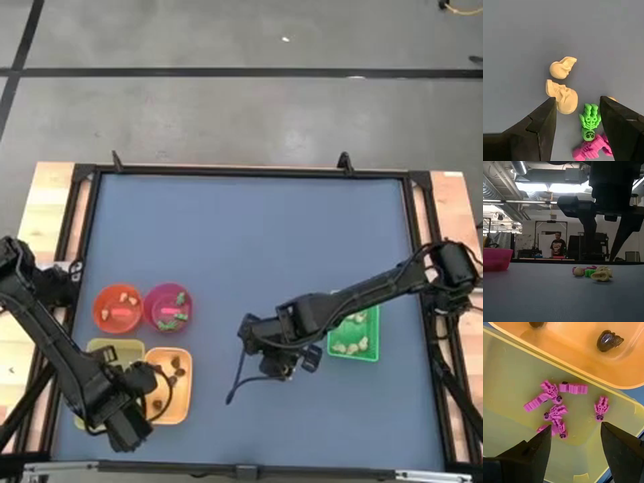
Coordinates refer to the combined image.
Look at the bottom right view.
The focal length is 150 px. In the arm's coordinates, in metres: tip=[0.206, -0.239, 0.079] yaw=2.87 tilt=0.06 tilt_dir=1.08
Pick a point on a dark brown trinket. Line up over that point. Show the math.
Dark brown trinket: at (609, 341)
Spot straight below the gripper: (568, 392)
Offset right in the image: about 0.039 m
Offset up in the image: about 0.061 m
Image right, in the arm's axes = (cos(yaw), sin(yaw)) = (cos(2.87), sin(2.87)) = (-0.963, 0.268)
Image up, in the arm's axes = (-sin(yaw), cos(yaw)) = (-0.268, -0.963)
Move = offset right * image right + offset up * image up = 0.039 * (-0.963, 0.268) + 0.061 * (-0.268, -0.963) = (-0.054, -0.048) m
Goal = tip + move = (0.206, -0.239) + (-0.054, -0.048) = (0.152, -0.287) m
Length of the move = sqrt((-0.054)^2 + (-0.048)^2) = 0.072 m
Lined up before moving (within 0.02 m)? 0.072 >= 0.02, so no
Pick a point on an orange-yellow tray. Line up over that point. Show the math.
Orange-yellow tray: at (585, 353)
Spot straight below the gripper: (568, 392)
Offset right in the image: about 0.017 m
Offset up in the image: about 0.049 m
Image right, in the arm's axes = (cos(yaw), sin(yaw)) = (cos(2.87), sin(2.87)) = (-0.963, 0.268)
Image up, in the arm's axes = (-sin(yaw), cos(yaw)) = (-0.268, -0.963)
Move = offset right * image right + offset up * image up = 0.017 * (-0.963, 0.268) + 0.049 * (-0.268, -0.963) = (-0.030, -0.043) m
Goal = tip + move = (0.206, -0.239) + (-0.030, -0.043) = (0.176, -0.282) m
Length of the move = sqrt((-0.030)^2 + (-0.043)^2) = 0.052 m
Lined up before moving (within 0.02 m)? 0.052 >= 0.02, so no
